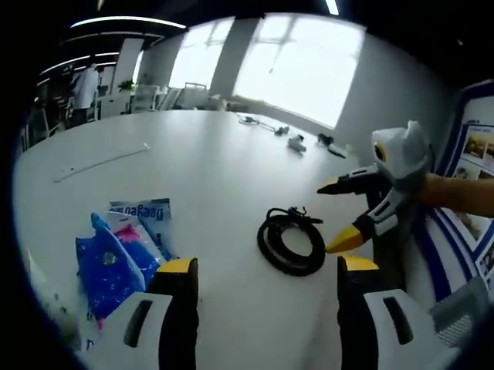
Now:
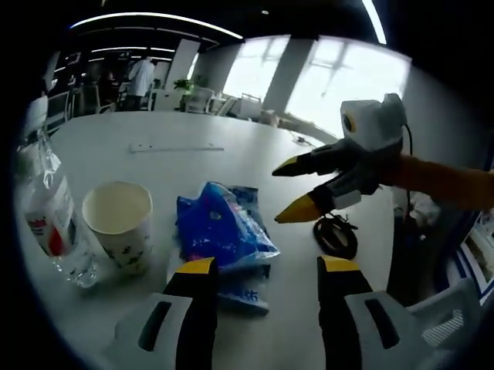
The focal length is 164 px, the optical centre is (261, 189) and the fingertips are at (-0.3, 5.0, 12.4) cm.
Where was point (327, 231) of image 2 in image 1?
[277, 237]
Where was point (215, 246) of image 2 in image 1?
[114, 303]
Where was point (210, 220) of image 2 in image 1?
[105, 267]
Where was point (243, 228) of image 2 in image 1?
[138, 273]
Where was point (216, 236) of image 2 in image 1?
[111, 289]
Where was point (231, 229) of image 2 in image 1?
[124, 276]
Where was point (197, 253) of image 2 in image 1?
[101, 314]
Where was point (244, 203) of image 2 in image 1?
[152, 223]
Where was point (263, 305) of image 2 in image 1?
out of view
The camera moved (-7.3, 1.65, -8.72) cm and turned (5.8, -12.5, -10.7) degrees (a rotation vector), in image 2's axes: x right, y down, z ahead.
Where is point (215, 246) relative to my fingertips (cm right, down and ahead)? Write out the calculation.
Match in image 1: (114, 303)
Lens distortion: too large to triangulate
Depth ≈ 17.1 cm
Right of the camera ≈ -5.2 cm
Down from the camera ≈ 6.3 cm
Offset = (right, down, depth) − fingertips = (-5.2, 6.3, 17.1) − (-0.3, 5.0, 12.4) = (-4.9, 1.3, 4.7) cm
Between the fingers? no
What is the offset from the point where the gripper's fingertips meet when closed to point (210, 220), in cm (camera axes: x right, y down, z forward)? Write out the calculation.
Match in image 1: (105, 267)
Lens distortion: too large to triangulate
Depth ≈ 19.8 cm
Right of the camera ≈ -6.5 cm
Down from the camera ≈ 4.0 cm
Offset = (right, down, depth) − fingertips = (-6.5, 4.0, 19.8) − (-0.3, 5.0, 12.4) = (-6.2, -1.0, 7.4) cm
Between the fingers? no
